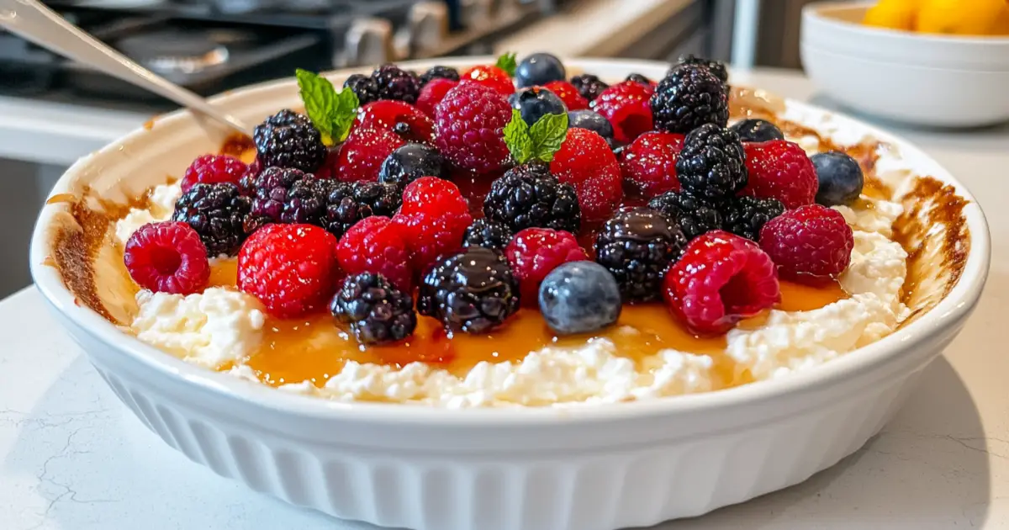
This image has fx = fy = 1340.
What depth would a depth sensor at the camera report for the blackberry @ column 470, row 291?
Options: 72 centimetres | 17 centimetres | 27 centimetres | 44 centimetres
27 centimetres

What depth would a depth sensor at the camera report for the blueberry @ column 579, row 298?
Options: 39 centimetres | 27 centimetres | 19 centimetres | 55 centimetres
27 centimetres

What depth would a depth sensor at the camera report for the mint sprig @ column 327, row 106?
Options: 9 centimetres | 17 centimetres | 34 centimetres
34 centimetres

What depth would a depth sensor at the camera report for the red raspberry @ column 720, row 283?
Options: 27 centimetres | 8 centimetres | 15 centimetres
27 centimetres

